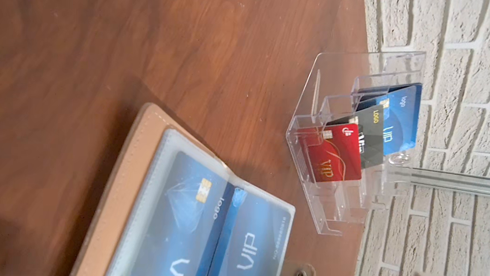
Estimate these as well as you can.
1. Between the red VIP card at (335,158) and the image centre, which has the smaller pixel x-coordinate, the object or the centre?
A: the object
B: the centre
B: the centre
2. After a top-bottom mirror of this image, would the black VIP card at (369,118) sit in the right or left half?
A: right
B: left
A: right
3. Measuring distance in pixels from the image's bottom edge, which of the black VIP card at (369,118) or the blue VIP card at (179,240) is farther?
A: the blue VIP card
B: the black VIP card
B: the black VIP card
4. After rotating the photo 90 degrees counterclockwise, is the blue VIP card at (179,240) lower or higher than the red VIP card at (335,158)?
A: lower
B: higher
A: lower
